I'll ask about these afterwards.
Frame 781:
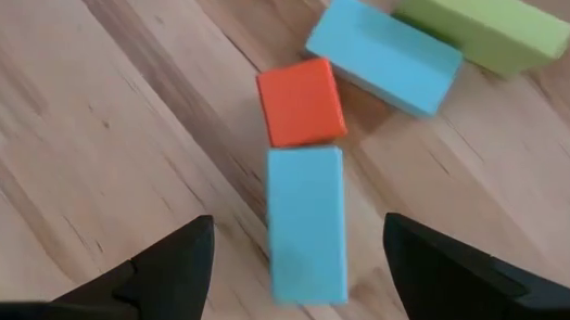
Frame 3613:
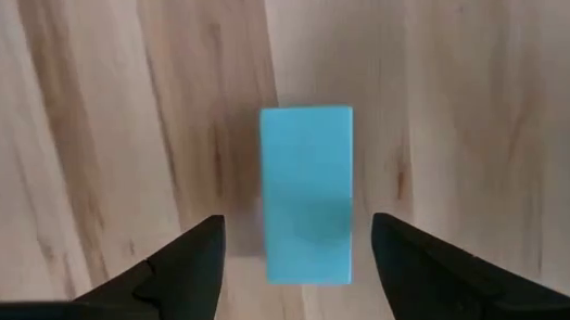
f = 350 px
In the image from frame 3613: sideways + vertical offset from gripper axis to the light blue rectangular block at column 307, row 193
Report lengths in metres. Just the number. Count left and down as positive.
-0.002, -0.007
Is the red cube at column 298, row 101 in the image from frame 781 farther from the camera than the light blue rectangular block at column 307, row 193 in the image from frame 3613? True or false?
True.
